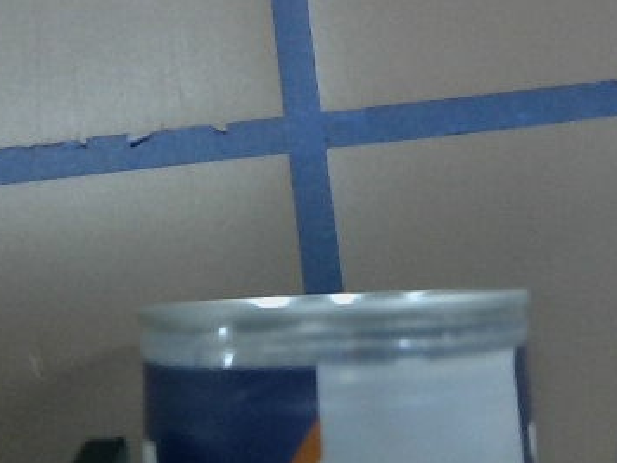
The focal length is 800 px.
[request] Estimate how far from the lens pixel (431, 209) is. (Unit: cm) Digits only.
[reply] 20.5
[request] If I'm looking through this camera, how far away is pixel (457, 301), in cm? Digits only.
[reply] 20.1
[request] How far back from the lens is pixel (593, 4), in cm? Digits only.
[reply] 21.0
